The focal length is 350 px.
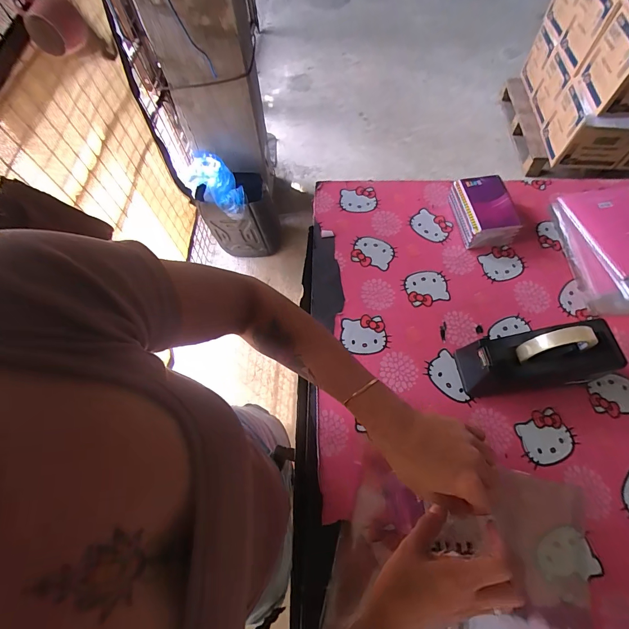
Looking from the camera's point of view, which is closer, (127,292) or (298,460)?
(127,292)

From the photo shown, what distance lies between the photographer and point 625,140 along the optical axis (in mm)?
1783

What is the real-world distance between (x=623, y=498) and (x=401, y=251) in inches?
20.13

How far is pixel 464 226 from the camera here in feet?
2.25

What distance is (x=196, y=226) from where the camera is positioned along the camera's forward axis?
66.41 inches

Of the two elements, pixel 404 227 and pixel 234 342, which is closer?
pixel 404 227

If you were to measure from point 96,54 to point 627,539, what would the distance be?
1.47 metres

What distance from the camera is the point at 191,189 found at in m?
1.51

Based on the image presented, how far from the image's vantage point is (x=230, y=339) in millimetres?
1503

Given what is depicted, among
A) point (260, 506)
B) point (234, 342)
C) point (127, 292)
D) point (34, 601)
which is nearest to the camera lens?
point (34, 601)

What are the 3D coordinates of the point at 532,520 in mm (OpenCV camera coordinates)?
(304, 287, 490)

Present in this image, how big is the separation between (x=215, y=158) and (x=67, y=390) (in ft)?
4.84

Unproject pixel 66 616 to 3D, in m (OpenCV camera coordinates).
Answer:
(-0.118, 0.144, 0.167)

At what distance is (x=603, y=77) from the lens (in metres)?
1.61

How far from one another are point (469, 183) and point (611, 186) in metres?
0.32

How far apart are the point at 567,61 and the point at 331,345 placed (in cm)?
247.5

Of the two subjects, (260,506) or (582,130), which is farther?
(582,130)

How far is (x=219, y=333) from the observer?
38.6cm

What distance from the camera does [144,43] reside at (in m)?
1.20

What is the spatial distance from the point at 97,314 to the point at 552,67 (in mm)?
2865

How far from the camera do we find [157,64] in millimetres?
1260

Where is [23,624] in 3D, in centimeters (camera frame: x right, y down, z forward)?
(-12.8, 13.6, 15.4)

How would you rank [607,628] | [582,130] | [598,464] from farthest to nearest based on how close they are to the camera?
[582,130] > [598,464] > [607,628]
